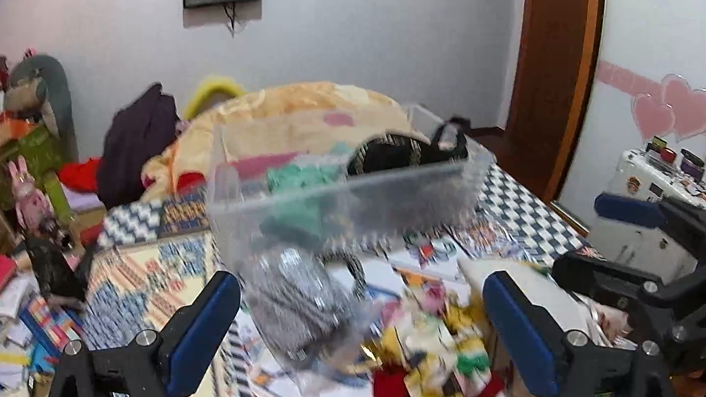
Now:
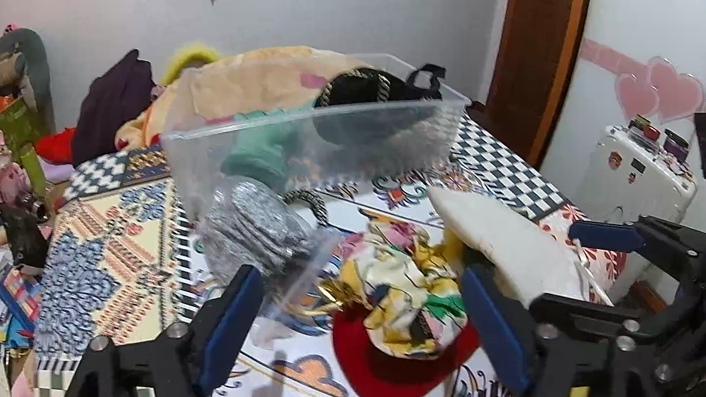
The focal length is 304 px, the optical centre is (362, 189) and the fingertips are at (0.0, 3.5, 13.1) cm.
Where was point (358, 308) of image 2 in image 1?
[398, 368]
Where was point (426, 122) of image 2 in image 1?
[454, 179]
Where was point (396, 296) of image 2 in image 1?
[431, 361]
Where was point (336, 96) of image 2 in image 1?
[370, 163]
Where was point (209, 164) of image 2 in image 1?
[250, 225]
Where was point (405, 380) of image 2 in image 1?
out of view
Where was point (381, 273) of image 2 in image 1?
[418, 339]
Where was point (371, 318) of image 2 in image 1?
[410, 379]
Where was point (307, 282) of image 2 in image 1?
[351, 344]
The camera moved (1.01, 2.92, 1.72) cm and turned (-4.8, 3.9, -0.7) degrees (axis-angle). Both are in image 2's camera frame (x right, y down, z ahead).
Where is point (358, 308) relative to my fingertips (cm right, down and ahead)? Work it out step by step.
In image 1: (398, 368)
Lens distortion: too large to triangulate
Depth ≈ 15.6 cm
Right of the camera ≈ -0.2 cm
Down from the camera ≈ 6.5 cm
Offset = (right, down, depth) - fingertips = (-0.2, 6.5, 15.6) - (0.0, 3.5, 13.1) = (-0.2, 3.0, 2.5) cm
Between the fingers? no
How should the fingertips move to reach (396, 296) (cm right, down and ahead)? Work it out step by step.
In image 1: (431, 361)
Lens distortion: too large to triangulate
Depth ≈ 12.6 cm
Right of the camera ≈ 1.5 cm
Down from the camera ≈ 4.7 cm
Offset = (right, down, depth) - fingertips = (1.5, 4.7, 12.6) - (0.0, 3.5, 13.1) = (1.5, 1.2, -0.5) cm
Between the fingers? maybe
